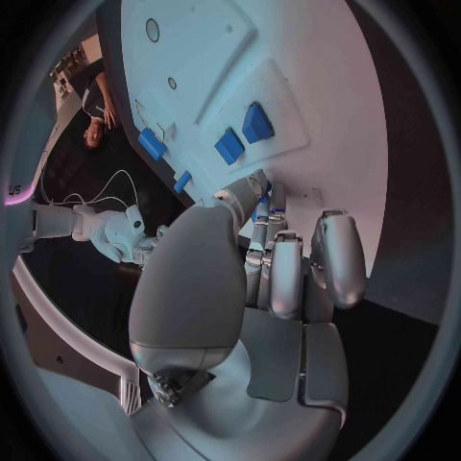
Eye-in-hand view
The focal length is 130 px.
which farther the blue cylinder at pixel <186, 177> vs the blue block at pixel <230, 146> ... blue cylinder
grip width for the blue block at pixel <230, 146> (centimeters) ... 2.0
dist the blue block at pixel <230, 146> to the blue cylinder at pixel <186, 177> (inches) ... 5.8
